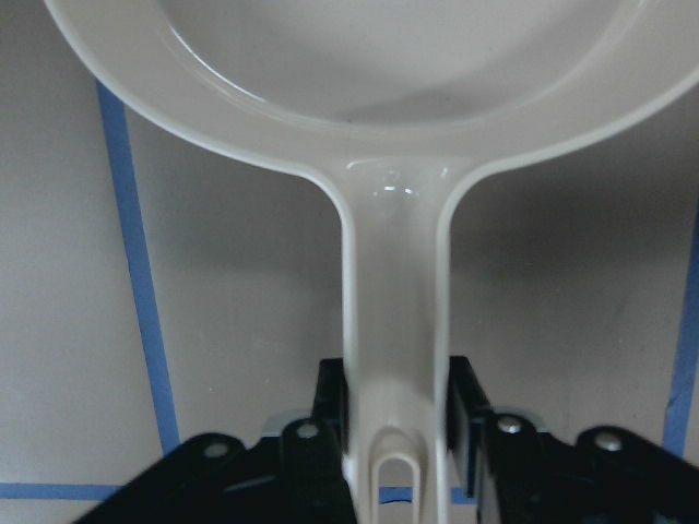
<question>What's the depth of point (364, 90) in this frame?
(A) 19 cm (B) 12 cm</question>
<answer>(A)</answer>
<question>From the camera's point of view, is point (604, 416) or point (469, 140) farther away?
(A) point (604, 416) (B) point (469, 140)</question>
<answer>(A)</answer>
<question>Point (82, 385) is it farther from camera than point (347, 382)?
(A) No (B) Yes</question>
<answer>(B)</answer>
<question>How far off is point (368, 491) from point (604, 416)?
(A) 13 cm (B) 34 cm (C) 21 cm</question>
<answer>(A)</answer>
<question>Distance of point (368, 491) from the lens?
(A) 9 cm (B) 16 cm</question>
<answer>(B)</answer>
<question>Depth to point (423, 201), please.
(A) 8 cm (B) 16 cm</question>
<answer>(B)</answer>
